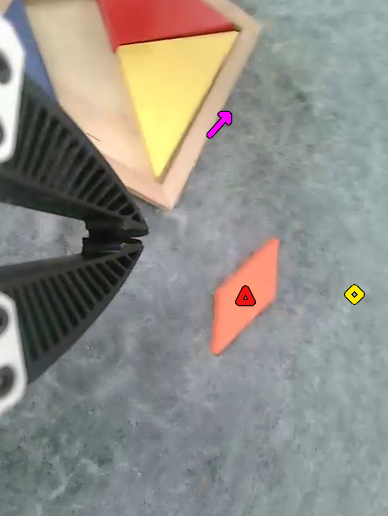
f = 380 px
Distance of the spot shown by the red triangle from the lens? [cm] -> 22.2
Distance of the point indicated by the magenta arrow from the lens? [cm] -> 22.5
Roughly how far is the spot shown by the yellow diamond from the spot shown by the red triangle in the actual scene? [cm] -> 8.2
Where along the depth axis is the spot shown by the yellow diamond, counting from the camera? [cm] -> 25.3
